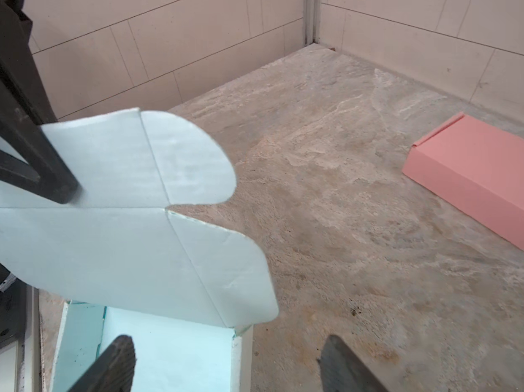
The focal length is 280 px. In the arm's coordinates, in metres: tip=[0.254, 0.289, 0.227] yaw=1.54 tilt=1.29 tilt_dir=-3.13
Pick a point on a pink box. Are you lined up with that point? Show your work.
Pink box: at (512, 183)
Spot straight below the gripper: below the image
Offset right in the image ≈ 0.304 m
Offset up in the image ≈ 0.196 m
Image right, in the arm's axes = (cos(yaw), sin(yaw)) = (cos(1.54), sin(1.54)) = (0.031, 1.000)
Image up, in the arm's axes = (-sin(yaw), cos(yaw)) = (-1.000, 0.031)
Move = offset right * image right + offset up * image up = 0.304 * (0.031, 1.000) + 0.196 * (-1.000, 0.031) = (-0.187, 0.310) m
Goal = tip + move = (0.254, 0.289) + (-0.187, 0.310) = (0.067, 0.599) m
Distance to move = sqrt((-0.187)^2 + 0.310^2) = 0.362 m
Lined up (within 0.02 m)? 0.362 >= 0.02, so no
